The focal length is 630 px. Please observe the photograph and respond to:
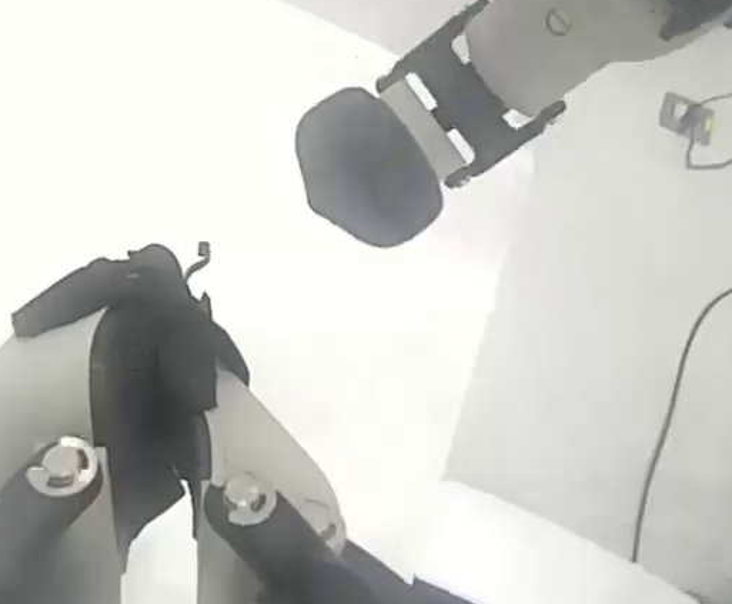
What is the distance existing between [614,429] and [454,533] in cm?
68.9

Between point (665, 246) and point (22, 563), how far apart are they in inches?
67.36

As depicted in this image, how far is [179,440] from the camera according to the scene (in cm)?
11.3

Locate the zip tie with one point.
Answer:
(199,260)

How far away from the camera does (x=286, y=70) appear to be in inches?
21.29

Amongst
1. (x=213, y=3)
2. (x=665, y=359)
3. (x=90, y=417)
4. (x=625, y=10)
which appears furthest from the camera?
(x=665, y=359)

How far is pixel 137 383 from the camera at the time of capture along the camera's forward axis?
0.12 m

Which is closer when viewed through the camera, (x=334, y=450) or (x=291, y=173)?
(x=334, y=450)

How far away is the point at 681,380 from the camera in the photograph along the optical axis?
1502mm

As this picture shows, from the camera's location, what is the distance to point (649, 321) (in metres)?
1.54

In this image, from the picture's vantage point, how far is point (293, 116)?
0.52 meters

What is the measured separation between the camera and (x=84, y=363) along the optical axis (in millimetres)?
103

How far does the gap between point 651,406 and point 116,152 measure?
1.25 meters

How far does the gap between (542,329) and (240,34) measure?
102.0 cm

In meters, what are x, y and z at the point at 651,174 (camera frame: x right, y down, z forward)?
(0.586, -0.282, 1.738)

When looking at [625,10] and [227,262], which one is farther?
[227,262]

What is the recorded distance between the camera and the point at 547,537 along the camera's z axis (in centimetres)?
83.1

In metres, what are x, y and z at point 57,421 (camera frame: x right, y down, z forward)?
(-0.052, 0.020, 0.097)
